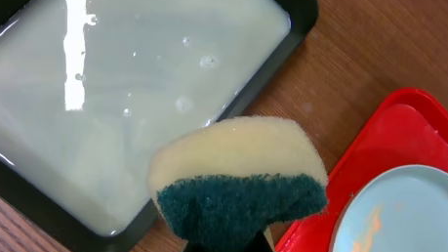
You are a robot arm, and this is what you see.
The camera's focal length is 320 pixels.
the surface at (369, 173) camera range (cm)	30.7
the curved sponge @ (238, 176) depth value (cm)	7.4
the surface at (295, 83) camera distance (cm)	29.9
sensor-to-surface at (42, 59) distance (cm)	24.4
